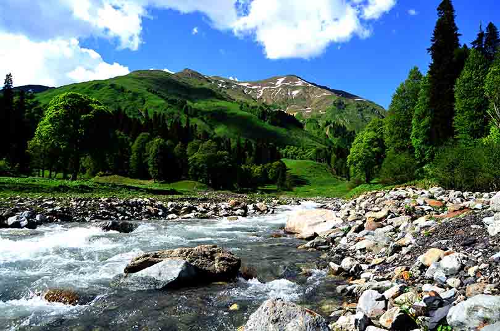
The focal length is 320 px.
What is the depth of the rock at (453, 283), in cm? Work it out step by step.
Edge pixels: (445, 281), (461, 281)
Actual span ≈ 39.0 cm
Apparent span = 461 - 445 = 16 px
Depth = focal length * actual span / apparent span = 320 * 39.0 / 16 = 780.0 cm
